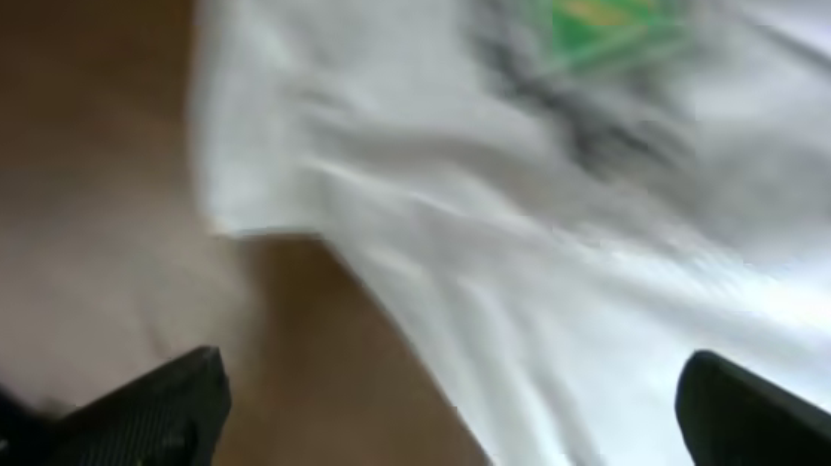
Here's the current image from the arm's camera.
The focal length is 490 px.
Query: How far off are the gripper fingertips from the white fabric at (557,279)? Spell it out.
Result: One hundred ninety-one millimetres.
